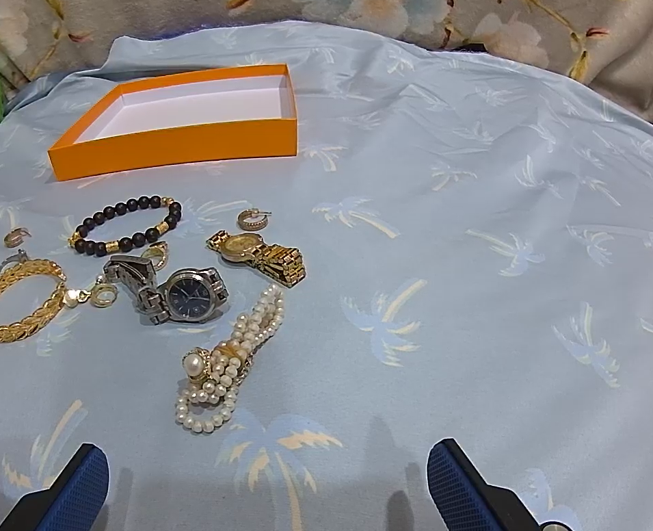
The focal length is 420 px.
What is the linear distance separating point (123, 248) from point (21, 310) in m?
0.068

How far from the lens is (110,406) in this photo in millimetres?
142

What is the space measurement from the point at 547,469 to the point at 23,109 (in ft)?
2.367

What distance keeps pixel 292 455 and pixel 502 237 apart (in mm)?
186

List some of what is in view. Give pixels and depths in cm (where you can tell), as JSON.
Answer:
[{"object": "gold braided bangle", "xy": [21, 299]}, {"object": "black bead bracelet", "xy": [130, 227]}, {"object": "empty orange box", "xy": [185, 138], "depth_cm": 30.5}, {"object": "pearl bracelet", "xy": [230, 364]}, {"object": "silver watch", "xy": [178, 289], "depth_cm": 17.5}, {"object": "gold watch", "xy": [260, 251], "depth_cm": 21.2}]

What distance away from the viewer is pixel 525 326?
0.617ft

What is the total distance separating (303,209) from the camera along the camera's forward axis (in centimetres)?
26.3

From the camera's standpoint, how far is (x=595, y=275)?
0.229 m

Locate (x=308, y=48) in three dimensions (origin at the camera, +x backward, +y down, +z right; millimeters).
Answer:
(-492, -278, -14)

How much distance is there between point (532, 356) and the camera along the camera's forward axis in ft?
0.571

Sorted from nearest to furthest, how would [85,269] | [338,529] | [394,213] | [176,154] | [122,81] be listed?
[338,529], [85,269], [394,213], [176,154], [122,81]

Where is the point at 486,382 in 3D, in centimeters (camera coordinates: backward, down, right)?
(-16.2, 4.6, 6.7)

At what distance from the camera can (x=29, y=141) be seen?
0.380m

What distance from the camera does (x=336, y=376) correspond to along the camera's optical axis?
0.161 meters

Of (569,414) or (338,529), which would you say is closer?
(338,529)

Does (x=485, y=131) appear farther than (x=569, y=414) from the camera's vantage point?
Yes

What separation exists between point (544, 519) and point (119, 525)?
0.146 m

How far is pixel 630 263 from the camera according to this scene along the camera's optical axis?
24.6 cm
